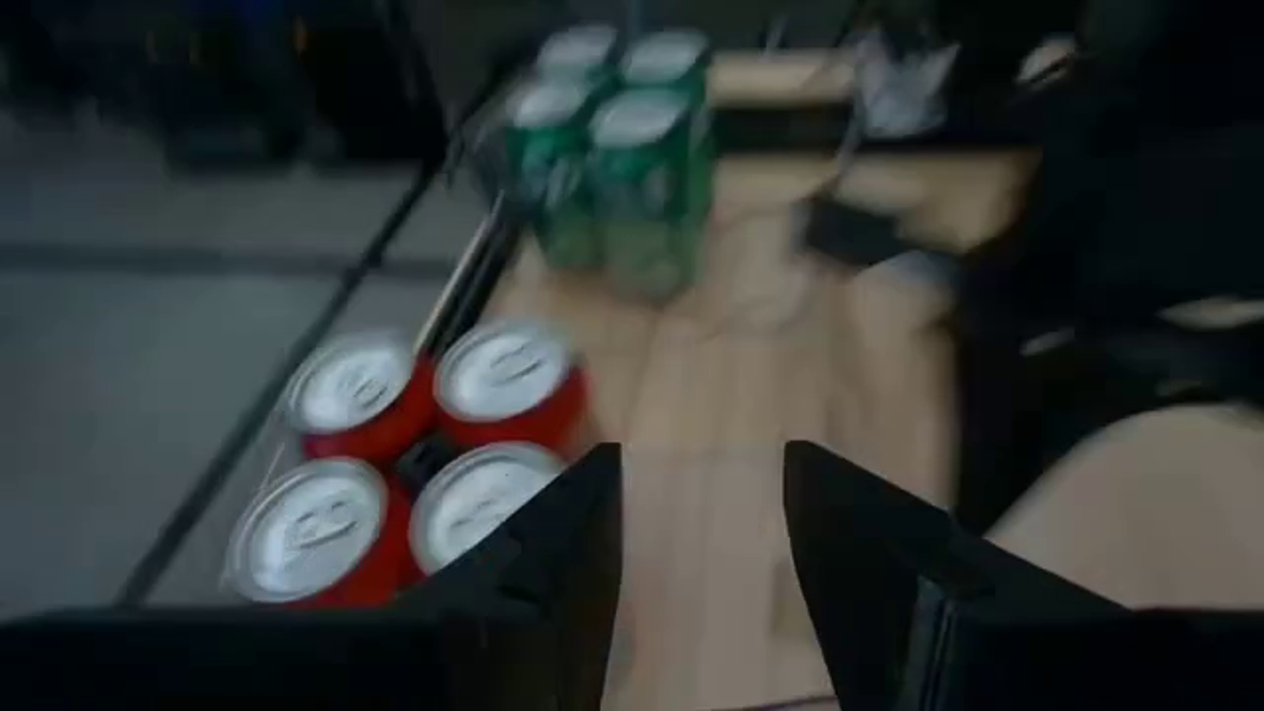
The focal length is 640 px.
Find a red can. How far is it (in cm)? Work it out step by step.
Location: (510, 382)
Edge pixels: (435, 376), (588, 397)
Size in pixels = √((588 - 435)² + (397 - 376)²) = 154 px
Real size ≈ 5.9 cm
Distance from the camera = focal length · real size / size in pixels = 640 · 5.9 / 154 = 24.5 cm
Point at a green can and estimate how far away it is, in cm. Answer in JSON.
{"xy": [546, 121], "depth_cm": 36.8}
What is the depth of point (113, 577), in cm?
130.6
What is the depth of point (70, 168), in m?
2.527
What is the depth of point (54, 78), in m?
2.796
